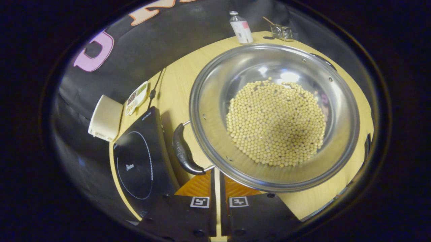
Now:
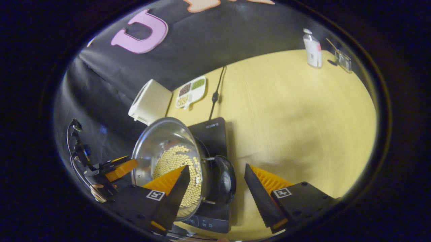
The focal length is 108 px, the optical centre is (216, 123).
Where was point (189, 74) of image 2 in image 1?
[133, 82]
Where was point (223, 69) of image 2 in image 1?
[163, 70]
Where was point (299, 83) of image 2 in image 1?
hidden
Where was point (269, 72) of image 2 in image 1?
[201, 60]
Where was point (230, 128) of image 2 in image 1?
[166, 118]
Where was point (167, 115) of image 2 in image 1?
[121, 126]
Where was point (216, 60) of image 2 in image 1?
[156, 63]
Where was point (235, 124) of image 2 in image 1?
[171, 112]
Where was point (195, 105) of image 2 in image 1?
[140, 109]
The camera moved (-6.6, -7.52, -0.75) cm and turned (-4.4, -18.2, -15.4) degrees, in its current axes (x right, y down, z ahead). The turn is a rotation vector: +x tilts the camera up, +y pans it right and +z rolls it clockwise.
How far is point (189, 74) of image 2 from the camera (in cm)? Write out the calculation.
In image 1: (133, 82)
Lens distortion: too large to triangulate
Depth by eye ~ 48.7 cm
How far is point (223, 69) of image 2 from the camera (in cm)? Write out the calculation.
In image 1: (163, 70)
Lens distortion: too large to triangulate
Depth by eye ~ 44.8 cm
